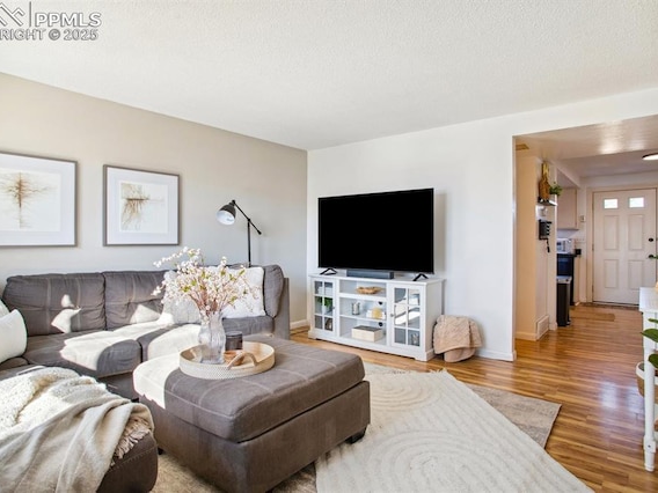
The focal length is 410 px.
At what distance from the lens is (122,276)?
323 cm

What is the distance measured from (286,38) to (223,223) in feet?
7.33

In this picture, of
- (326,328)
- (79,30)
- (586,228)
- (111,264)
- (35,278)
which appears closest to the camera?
(79,30)

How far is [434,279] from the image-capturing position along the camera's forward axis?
164 inches

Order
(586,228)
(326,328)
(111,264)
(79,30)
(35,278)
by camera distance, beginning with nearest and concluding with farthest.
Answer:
(79,30), (35,278), (111,264), (326,328), (586,228)

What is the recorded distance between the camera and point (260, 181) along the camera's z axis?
4714 millimetres

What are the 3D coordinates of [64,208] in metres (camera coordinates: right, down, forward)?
(-2.06, -0.29, 3.14)

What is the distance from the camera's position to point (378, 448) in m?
2.21

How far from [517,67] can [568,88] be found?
68 cm

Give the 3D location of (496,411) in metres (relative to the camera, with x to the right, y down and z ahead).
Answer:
(1.10, 1.09, 2.68)

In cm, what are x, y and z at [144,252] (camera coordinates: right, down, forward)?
(-168, 6, 367)

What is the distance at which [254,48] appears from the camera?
2.48 meters

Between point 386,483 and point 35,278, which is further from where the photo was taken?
point 35,278

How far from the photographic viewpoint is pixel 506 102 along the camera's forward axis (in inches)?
137

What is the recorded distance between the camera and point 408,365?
12.3ft

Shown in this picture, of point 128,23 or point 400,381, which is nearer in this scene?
point 128,23

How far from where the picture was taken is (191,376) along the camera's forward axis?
1959 millimetres

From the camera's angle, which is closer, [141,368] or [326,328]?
[141,368]

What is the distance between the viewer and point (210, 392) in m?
1.78

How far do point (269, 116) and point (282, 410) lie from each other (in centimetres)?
288

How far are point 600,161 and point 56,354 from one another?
6.74 m

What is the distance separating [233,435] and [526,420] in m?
1.90

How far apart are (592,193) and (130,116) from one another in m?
7.54
